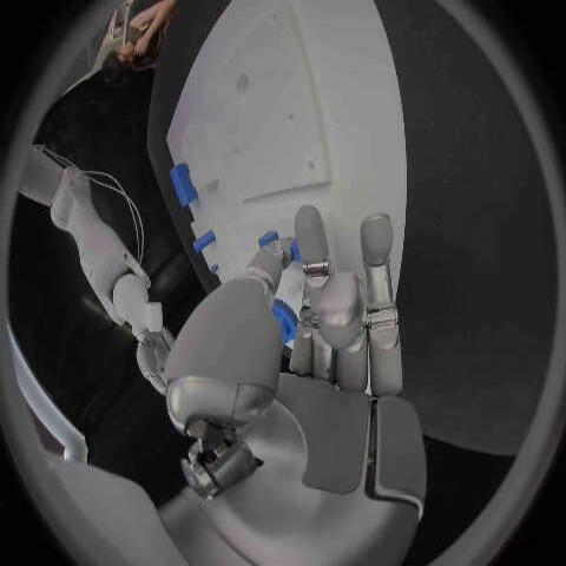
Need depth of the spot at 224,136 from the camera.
13.3 centimeters.

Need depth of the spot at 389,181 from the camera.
7.7 centimeters.

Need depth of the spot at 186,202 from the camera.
23.1 centimeters.

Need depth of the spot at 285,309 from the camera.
21.4 centimeters.

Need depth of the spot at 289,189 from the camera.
12.8 centimeters.

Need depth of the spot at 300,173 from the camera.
10.6 centimeters.

